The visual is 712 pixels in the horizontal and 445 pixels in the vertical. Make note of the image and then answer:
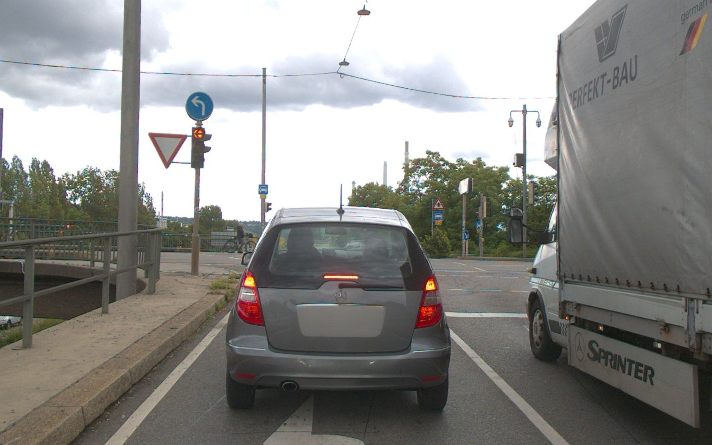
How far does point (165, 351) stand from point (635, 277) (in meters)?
4.55

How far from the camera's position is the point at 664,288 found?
14.7 feet

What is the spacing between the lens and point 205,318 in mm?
9394

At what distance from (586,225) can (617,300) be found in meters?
0.73

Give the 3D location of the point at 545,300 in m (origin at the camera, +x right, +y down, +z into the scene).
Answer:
(2.14, 0.84, 7.86)

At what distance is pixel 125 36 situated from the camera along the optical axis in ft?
37.7

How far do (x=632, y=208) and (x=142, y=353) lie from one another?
4488 mm

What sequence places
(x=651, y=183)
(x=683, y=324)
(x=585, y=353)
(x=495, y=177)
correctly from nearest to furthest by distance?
(x=683, y=324) → (x=651, y=183) → (x=585, y=353) → (x=495, y=177)

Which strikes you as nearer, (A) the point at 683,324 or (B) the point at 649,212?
(A) the point at 683,324

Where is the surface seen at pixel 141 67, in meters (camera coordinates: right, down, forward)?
(-3.66, -2.52, 11.69)

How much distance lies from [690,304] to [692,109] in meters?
1.12

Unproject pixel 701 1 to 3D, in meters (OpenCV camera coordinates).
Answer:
(2.02, -1.23, 4.04)

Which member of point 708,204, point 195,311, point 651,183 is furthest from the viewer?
point 195,311

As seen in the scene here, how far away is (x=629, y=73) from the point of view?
16.1 ft

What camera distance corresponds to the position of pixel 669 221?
429 centimetres

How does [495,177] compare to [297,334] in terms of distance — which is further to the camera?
[495,177]

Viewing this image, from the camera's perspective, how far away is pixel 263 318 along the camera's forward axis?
5163 mm

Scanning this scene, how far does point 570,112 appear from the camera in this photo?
6086mm

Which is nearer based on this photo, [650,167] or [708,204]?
[708,204]

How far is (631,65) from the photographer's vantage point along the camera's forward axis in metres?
4.86

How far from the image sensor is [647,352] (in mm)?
4898

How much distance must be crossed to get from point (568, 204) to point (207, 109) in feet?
35.0

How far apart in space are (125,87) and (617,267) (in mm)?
8867
